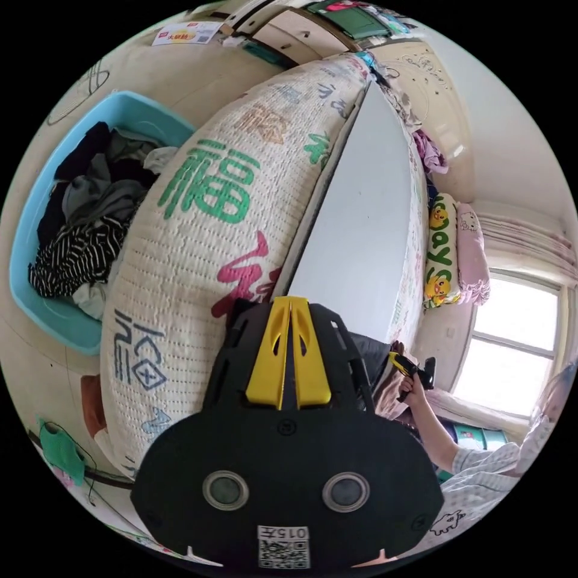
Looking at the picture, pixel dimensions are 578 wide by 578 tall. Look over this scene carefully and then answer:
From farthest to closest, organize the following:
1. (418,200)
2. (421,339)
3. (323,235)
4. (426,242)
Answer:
1. (421,339)
2. (426,242)
3. (418,200)
4. (323,235)

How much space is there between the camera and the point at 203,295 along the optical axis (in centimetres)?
18.4

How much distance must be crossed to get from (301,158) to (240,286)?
0.822 ft

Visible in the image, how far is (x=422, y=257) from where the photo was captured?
110.2cm

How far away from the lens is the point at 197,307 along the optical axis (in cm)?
18.0

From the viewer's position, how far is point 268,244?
231 millimetres

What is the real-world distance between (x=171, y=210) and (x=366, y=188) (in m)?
0.42

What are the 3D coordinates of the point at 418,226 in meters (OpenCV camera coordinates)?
(0.871, -0.462, 0.899)

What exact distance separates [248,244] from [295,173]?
158mm

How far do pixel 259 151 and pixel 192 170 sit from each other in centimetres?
10.4

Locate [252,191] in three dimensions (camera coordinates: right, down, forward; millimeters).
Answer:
(-51, -141, 203)

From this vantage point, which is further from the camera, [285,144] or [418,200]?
[418,200]

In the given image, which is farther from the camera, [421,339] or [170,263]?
[421,339]

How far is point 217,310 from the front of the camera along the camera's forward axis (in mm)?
197

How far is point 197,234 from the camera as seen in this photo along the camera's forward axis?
17.1cm

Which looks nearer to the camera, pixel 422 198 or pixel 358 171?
pixel 358 171

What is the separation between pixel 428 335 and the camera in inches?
65.75

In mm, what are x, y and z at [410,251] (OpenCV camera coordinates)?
(646, -233, 757)

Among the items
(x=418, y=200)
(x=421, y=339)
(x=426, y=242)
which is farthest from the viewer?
(x=421, y=339)

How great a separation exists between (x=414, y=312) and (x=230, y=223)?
55.81 inches

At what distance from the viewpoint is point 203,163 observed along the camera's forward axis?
0.16 meters

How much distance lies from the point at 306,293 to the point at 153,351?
228 mm

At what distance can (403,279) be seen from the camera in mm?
712
